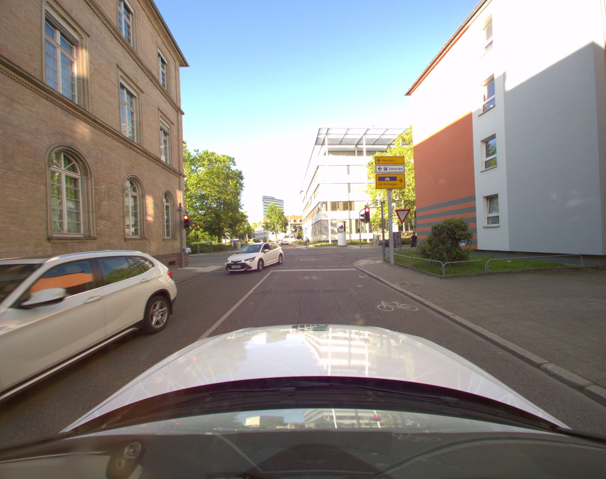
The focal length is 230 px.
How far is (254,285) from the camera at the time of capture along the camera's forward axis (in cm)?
776

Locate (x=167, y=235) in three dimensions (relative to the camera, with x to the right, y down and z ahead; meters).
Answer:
(-8.45, -0.18, 13.73)

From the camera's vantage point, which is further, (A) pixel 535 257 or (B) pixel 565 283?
(A) pixel 535 257

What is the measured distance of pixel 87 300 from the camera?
2840 mm

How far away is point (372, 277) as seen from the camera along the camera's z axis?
917 centimetres

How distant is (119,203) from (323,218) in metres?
39.6

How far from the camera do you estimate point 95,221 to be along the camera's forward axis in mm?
7955

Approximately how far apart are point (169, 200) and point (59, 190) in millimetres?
6467

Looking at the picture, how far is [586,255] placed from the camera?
25.3ft

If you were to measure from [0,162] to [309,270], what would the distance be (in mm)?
9867

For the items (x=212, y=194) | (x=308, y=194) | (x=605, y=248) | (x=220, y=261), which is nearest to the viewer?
(x=605, y=248)

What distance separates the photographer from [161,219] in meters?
12.3

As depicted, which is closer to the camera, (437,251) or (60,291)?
(60,291)

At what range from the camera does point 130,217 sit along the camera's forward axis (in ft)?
33.2

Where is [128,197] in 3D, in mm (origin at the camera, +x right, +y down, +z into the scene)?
(-7919, -1801, 10054)

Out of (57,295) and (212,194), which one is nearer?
(57,295)

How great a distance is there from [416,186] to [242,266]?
13.8 m

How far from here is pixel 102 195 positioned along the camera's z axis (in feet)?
27.2

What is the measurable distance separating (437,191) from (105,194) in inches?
679

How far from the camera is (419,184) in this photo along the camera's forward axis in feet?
54.7

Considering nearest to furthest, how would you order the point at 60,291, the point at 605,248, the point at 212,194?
the point at 60,291 → the point at 605,248 → the point at 212,194

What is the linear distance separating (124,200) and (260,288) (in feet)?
23.7

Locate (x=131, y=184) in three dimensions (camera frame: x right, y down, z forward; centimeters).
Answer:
(-823, -246, 1063)
